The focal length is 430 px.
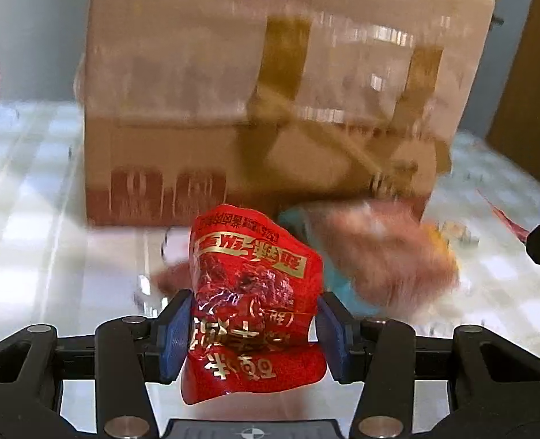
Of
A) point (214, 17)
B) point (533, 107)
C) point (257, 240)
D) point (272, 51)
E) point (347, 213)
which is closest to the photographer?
point (257, 240)

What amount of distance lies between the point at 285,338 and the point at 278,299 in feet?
0.044

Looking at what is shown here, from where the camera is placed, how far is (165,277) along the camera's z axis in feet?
0.880

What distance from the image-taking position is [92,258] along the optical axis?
0.268 metres

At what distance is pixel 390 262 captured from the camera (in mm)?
265

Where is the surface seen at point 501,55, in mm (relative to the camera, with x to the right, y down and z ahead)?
(758, -520, 1182)

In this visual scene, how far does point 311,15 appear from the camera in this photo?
0.787 ft

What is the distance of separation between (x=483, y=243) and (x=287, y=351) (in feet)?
1.036

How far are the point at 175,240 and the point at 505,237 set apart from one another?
32.5 cm

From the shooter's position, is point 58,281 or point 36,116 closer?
point 58,281

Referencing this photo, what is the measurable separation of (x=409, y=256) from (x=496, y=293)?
11.3cm

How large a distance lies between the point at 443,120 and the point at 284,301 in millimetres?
246

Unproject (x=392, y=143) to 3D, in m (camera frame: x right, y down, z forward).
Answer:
(0.094, -0.057, 0.318)

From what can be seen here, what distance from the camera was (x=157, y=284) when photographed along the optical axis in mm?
262

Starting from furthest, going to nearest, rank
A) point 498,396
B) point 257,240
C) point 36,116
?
point 36,116, point 257,240, point 498,396

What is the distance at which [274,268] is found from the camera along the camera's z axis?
150mm

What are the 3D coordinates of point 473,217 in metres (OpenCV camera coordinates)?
(0.215, -0.001, 0.422)

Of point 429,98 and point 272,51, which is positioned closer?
point 272,51

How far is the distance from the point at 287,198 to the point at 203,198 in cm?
6.3

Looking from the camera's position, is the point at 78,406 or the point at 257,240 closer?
the point at 257,240

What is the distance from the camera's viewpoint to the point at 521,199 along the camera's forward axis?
48.8 centimetres

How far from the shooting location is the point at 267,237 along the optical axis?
16.0 cm

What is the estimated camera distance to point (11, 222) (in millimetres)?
275
